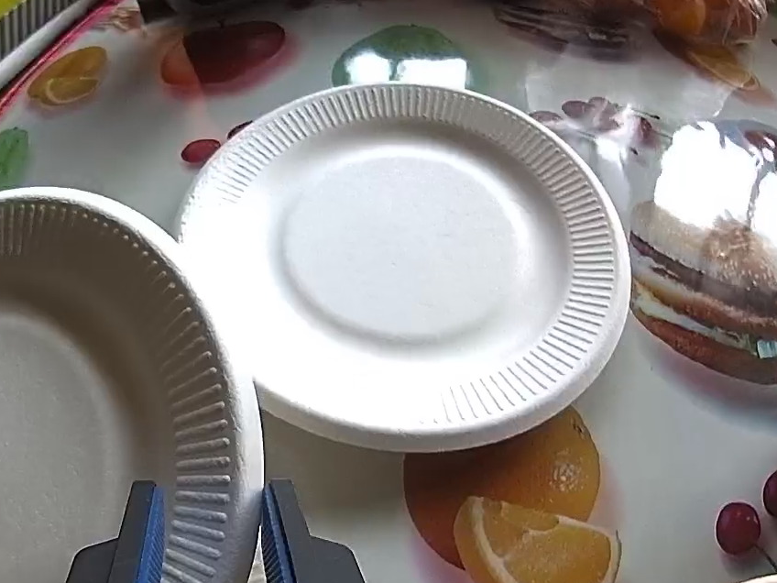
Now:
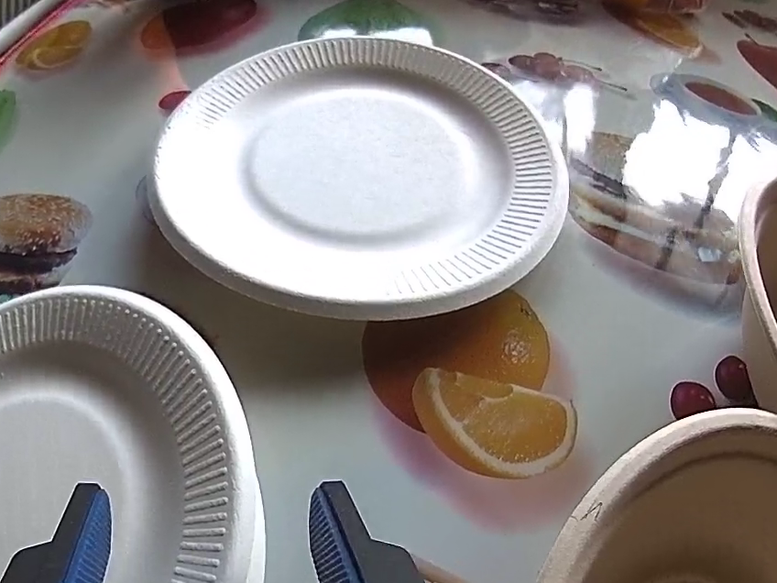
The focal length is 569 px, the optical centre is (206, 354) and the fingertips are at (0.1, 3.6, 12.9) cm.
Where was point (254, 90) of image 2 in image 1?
[286, 148]
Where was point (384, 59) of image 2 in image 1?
[429, 110]
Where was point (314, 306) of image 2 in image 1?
[357, 435]
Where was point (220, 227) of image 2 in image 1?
[252, 331]
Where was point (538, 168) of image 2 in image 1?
[599, 254]
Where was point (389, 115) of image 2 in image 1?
[436, 181]
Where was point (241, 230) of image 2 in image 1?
[276, 335]
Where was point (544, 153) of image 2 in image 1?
[605, 235]
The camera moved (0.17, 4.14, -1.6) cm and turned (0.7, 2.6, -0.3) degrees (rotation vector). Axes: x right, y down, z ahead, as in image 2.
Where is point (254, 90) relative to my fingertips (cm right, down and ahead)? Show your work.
In image 1: (286, 148)
Lens distortion: too large to triangulate
Depth ≈ 25.6 cm
Right of the camera ≈ 2.4 cm
Down from the camera ≈ -12.9 cm
Offset = (right, down, depth) - fingertips = (2.4, -12.9, 25.6) - (0.1, 3.6, 12.9) = (2.3, -16.5, 12.7) cm
Would closing now pinch that exact spot? no
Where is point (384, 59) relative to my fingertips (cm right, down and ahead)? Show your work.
In image 1: (429, 110)
Lens distortion: too large to triangulate
Depth ≈ 24.7 cm
Right of the camera ≈ 8.9 cm
Down from the camera ≈ -14.8 cm
Offset = (right, down, depth) - fingertips = (8.9, -14.8, 24.7) - (0.1, 3.6, 12.9) = (8.8, -18.4, 11.8) cm
Would closing now pinch that exact spot? no
